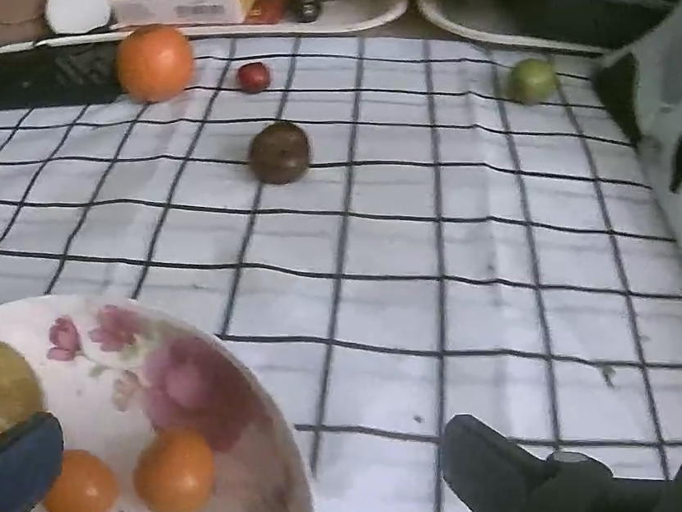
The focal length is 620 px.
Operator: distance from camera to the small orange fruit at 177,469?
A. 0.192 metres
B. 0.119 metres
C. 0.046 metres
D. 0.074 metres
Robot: A
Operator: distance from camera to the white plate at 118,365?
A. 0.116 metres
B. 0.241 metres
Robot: B
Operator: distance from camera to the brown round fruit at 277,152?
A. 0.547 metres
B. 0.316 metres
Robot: B
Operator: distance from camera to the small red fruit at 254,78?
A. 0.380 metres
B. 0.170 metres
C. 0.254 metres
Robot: A
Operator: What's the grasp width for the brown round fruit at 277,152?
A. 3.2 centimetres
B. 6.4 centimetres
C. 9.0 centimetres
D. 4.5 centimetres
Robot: A
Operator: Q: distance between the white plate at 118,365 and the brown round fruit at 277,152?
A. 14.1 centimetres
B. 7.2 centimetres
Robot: A
